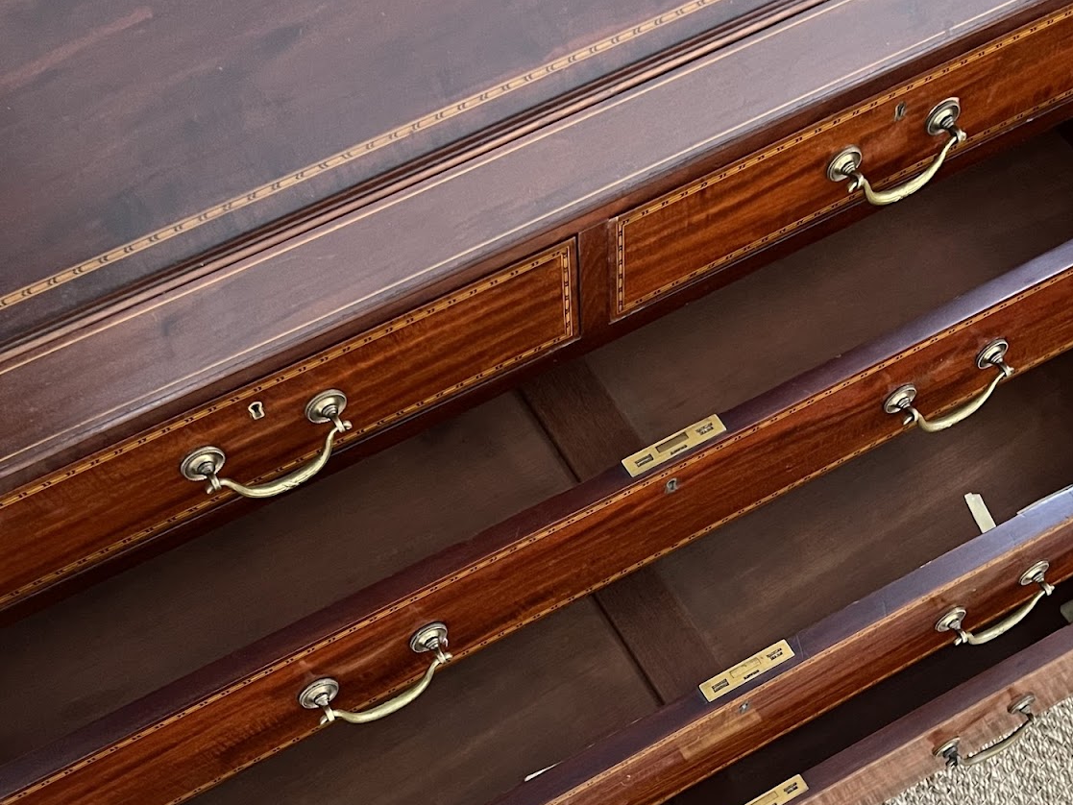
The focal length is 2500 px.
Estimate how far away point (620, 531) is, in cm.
183.3
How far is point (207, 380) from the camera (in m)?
1.612
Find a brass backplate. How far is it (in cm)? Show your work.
Position in the image: (674, 445)
Opposite edges: (626, 469), (723, 422)
Span in pixels = √((723 − 626)² + (469 − 422)²) = 108 px
True span ≈ 7.7 cm
Depth = focal length × true span / span in pixels = 2500 × 7.7 / 108 = 178.2 cm
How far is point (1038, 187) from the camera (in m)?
2.068
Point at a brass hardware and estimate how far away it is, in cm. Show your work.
Position in the image: (283, 483)
Opposite edges: (189, 481), (348, 422)
Span in pixels = √((348 − 189)² + (481 − 422)²) = 170 px
True span ≈ 11.4 cm
Depth = focal length × true span / span in pixels = 2500 × 11.4 / 170 = 167.6 cm
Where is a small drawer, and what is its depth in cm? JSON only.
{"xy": [877, 143], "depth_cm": 181.5}
